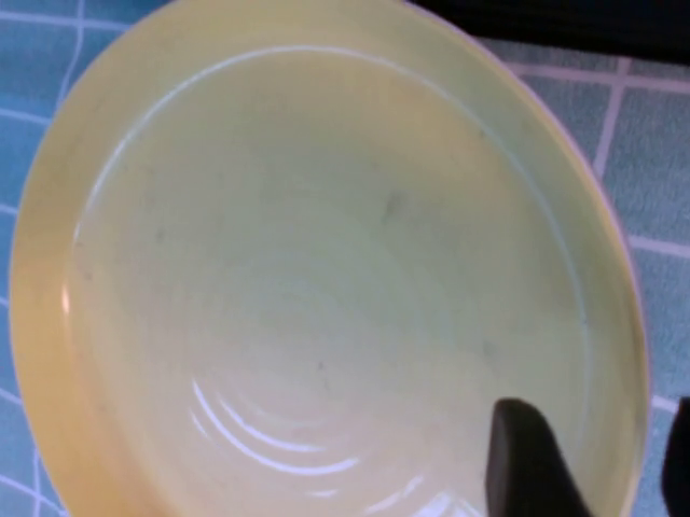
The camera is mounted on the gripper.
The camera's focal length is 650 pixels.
[INFO] plate position in the image: <322, 270>
[INFO] measured depth of the spot at <232, 298>: 223 millimeters.
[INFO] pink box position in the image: Not in view.
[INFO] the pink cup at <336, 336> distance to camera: No pink cup in this image.
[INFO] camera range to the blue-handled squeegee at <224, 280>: No blue-handled squeegee in this image.
